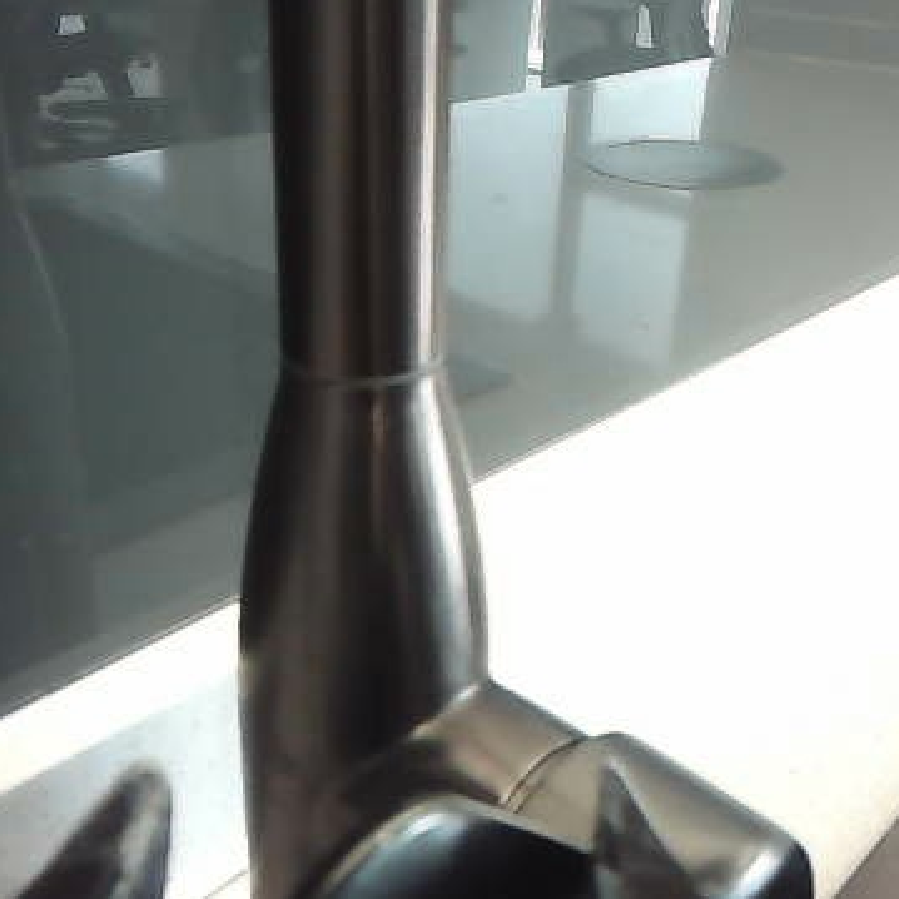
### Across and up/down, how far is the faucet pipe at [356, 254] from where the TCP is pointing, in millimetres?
10 millimetres to the left, 16 millimetres up.

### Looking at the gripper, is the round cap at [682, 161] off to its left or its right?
Right.

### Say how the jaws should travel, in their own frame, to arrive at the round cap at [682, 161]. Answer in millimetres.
67 millimetres to the right, 39 millimetres down, 275 millimetres forward.

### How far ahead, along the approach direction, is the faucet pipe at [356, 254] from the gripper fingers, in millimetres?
About 79 millimetres.

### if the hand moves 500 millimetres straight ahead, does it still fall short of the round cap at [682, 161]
Nope.

